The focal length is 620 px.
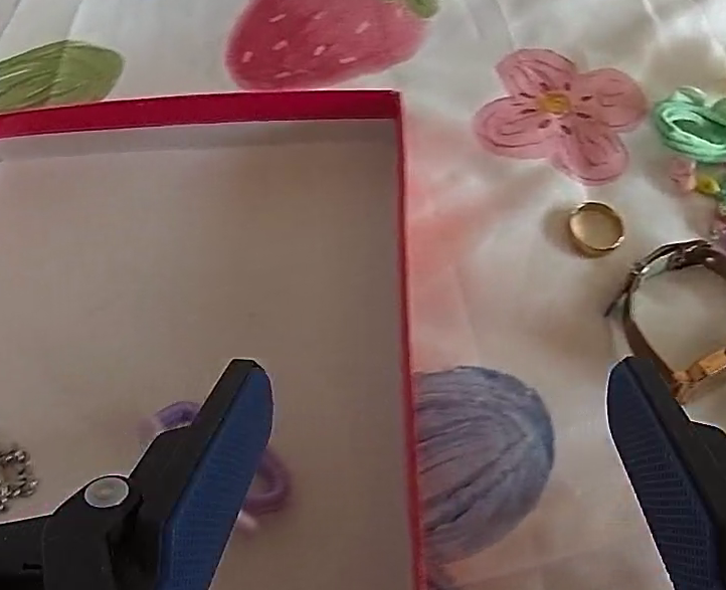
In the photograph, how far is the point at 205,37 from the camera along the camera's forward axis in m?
0.31

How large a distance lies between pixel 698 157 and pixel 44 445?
0.29 m

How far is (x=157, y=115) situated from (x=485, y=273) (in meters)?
0.16

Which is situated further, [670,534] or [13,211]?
[13,211]

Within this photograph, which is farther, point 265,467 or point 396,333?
point 396,333

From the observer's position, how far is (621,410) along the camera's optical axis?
10.5cm

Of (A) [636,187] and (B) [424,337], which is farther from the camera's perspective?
(A) [636,187]

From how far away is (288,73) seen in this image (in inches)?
11.52

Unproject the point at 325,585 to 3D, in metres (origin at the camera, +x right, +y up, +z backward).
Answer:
(-0.013, -0.088, -0.172)

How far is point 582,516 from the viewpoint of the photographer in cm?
17.4

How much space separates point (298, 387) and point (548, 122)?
159 millimetres

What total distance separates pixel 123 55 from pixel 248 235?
15.5 centimetres

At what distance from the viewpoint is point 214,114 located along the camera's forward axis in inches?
10.05

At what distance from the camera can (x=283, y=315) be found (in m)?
0.22

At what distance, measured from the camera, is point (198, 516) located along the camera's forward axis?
8.3 centimetres

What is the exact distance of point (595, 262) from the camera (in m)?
0.22

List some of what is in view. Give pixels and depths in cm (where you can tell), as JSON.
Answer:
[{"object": "red-rimmed box", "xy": [390, 225]}, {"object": "purple hair tie", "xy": [269, 476]}, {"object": "gold ring", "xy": [596, 227]}, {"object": "watch", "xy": [697, 316], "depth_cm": 20.7}]

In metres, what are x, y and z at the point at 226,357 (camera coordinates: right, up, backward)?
(-0.048, -0.023, -0.216)
